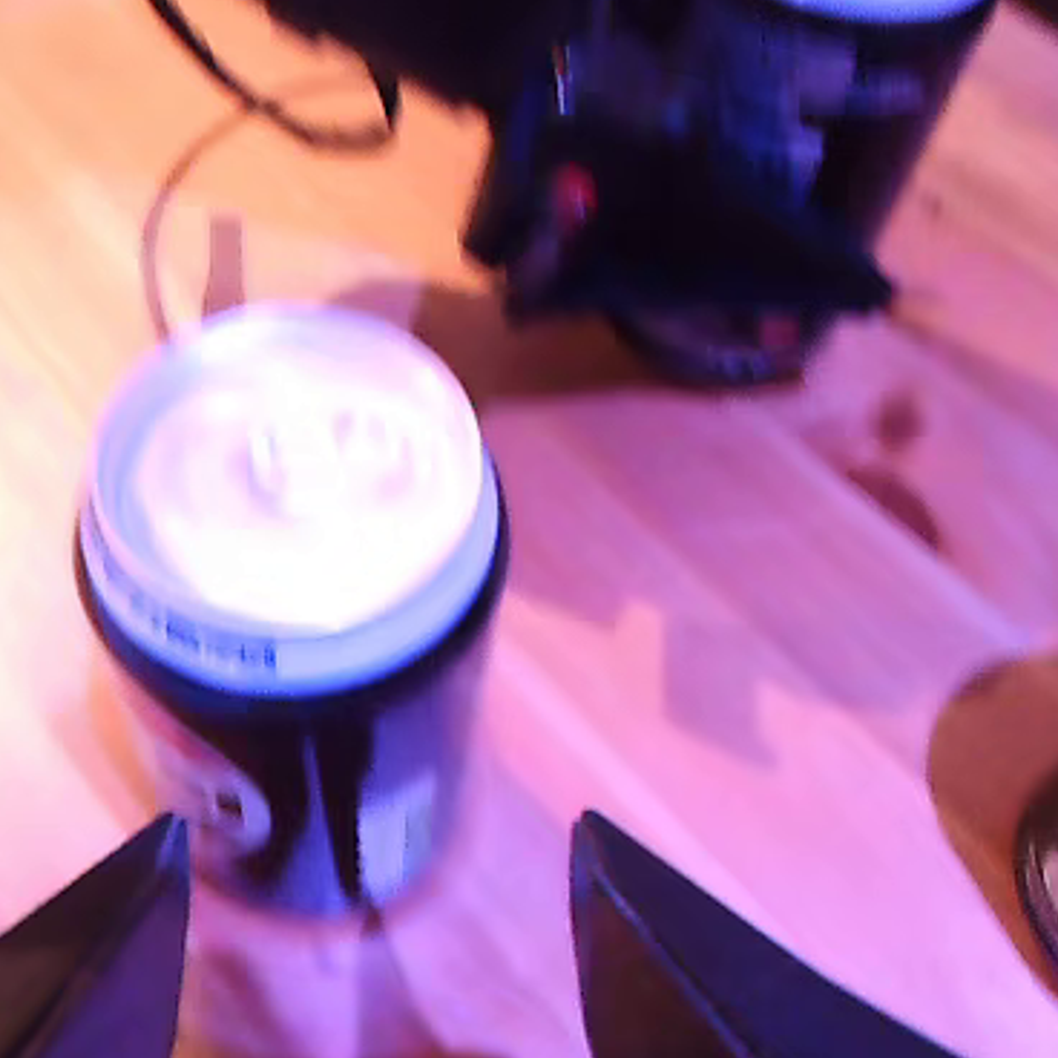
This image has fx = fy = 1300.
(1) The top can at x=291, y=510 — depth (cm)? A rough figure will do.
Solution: 18 centimeters
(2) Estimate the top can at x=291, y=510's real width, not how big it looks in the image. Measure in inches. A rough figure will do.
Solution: 2 inches
